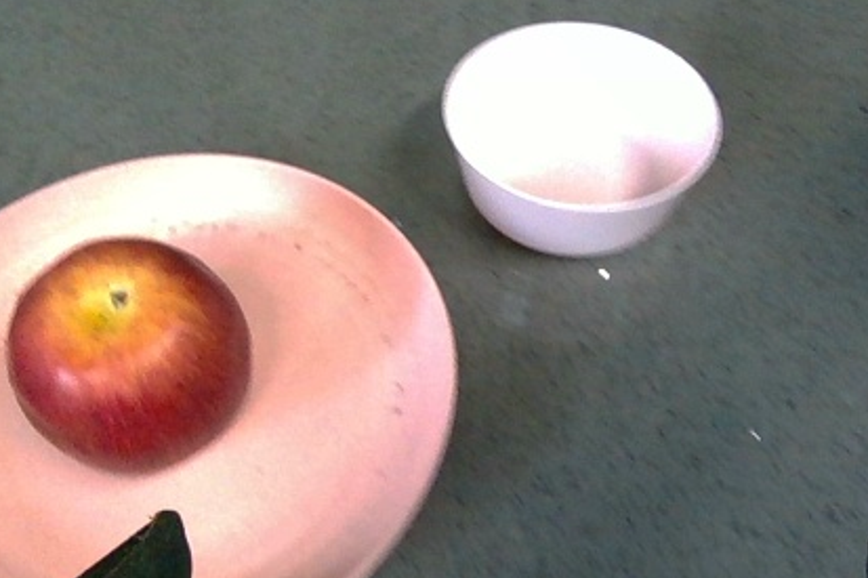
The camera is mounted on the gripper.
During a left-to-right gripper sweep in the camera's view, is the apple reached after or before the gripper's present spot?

before

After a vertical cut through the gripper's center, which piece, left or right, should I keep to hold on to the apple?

left

